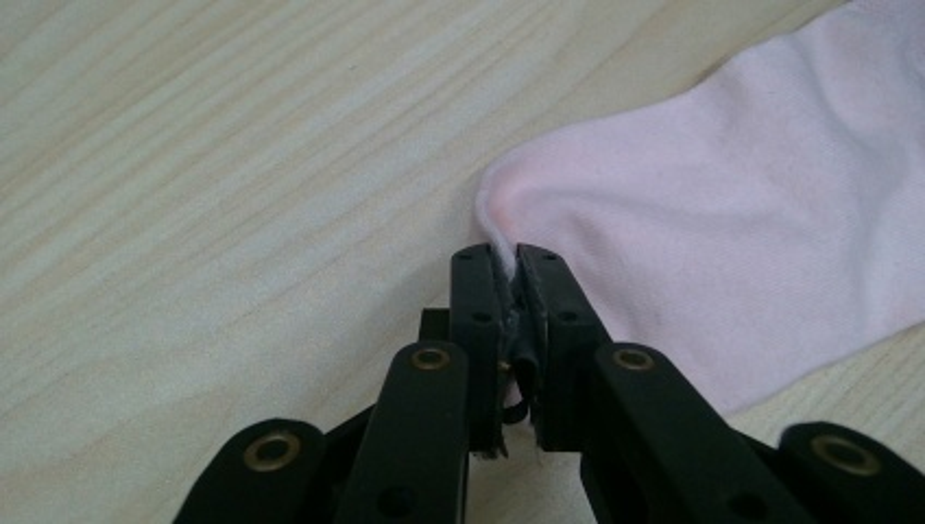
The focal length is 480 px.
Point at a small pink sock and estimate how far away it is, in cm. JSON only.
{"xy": [723, 201], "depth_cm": 10.2}
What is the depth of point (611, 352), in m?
0.072
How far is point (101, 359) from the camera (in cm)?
11.0
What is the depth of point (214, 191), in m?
0.122
